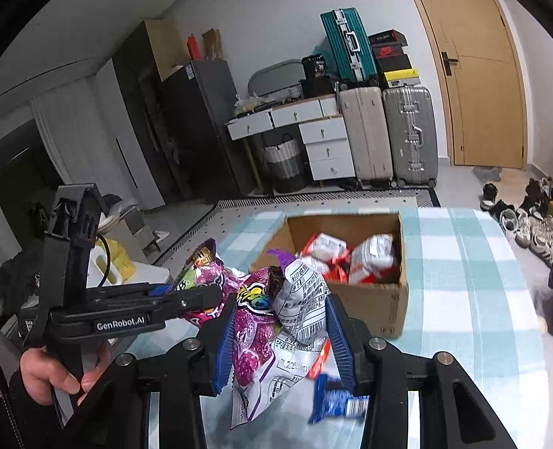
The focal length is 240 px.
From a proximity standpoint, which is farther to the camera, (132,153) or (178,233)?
(132,153)

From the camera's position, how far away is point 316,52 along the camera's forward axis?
1565 millimetres

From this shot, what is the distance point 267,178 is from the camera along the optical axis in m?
2.15

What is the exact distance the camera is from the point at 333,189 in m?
1.83

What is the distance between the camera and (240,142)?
208.4cm

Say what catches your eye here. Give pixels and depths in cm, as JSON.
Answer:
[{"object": "blue snack packet", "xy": [333, 398], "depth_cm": 18.6}]

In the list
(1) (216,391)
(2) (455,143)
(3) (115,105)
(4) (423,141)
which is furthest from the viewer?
(3) (115,105)

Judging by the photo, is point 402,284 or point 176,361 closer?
point 176,361

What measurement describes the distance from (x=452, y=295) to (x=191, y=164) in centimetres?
245.9

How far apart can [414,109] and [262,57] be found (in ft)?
4.74

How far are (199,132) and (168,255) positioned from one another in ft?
3.78

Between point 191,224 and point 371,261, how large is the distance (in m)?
2.02

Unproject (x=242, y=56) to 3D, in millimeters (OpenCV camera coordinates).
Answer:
(-342, -1679, 1878)

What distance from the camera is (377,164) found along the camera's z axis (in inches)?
61.94

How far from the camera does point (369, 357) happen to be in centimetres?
6.5

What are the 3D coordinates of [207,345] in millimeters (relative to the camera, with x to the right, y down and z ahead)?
(-25, 43, 74)

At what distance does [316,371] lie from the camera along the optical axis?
0.774 ft

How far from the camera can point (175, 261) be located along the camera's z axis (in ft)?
5.15
